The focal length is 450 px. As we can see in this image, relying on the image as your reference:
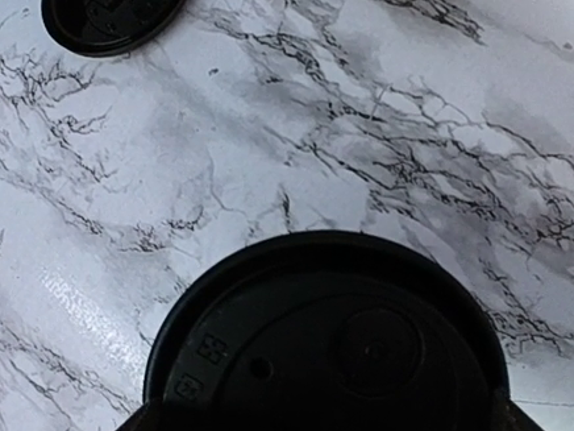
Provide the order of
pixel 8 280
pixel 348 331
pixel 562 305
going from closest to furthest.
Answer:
pixel 348 331
pixel 562 305
pixel 8 280

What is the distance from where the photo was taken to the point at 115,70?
230mm

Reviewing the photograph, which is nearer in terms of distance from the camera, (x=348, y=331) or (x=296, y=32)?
(x=348, y=331)

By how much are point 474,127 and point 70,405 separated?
0.841 ft

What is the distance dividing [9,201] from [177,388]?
0.196 m

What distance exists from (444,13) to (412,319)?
0.194 m

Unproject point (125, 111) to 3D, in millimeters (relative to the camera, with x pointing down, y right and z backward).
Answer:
(-54, -86, -226)

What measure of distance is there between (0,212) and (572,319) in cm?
31.6

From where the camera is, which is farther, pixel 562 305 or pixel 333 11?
pixel 333 11

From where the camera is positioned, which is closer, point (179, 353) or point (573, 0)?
point (179, 353)

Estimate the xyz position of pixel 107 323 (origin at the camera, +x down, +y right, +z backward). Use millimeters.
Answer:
(55, -91, -215)

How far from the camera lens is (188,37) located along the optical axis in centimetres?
22.9

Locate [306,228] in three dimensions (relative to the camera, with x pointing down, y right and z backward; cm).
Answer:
(0.6, 0.9, -21.6)

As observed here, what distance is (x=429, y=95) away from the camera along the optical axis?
215mm

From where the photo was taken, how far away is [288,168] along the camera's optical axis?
8.52 inches

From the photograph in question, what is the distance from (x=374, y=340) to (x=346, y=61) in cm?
16.8

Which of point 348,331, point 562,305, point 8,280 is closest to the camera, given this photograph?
point 348,331

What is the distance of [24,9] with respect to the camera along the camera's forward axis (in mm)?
242

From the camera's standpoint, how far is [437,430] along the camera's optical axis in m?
0.086

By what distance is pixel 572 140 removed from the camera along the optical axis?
0.207m

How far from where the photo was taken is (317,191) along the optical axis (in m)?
0.214

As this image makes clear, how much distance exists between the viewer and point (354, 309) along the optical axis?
0.294ft
